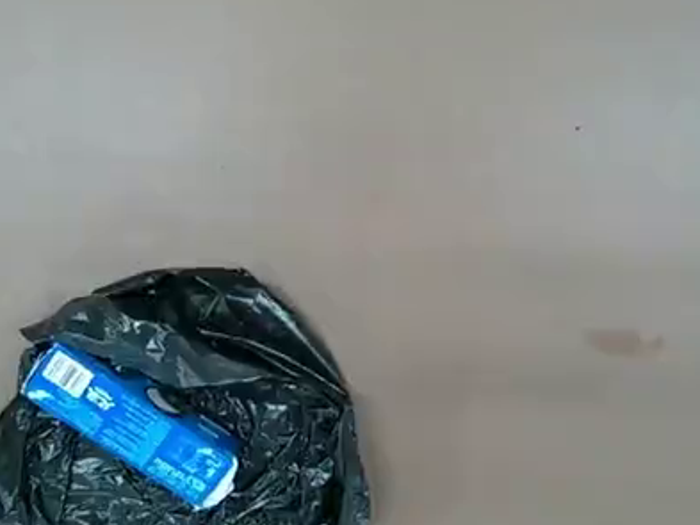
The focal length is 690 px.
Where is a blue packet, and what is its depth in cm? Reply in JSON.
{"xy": [182, 452], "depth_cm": 57.4}
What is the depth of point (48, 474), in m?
0.62
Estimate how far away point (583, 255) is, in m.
0.60
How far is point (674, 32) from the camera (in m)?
0.56
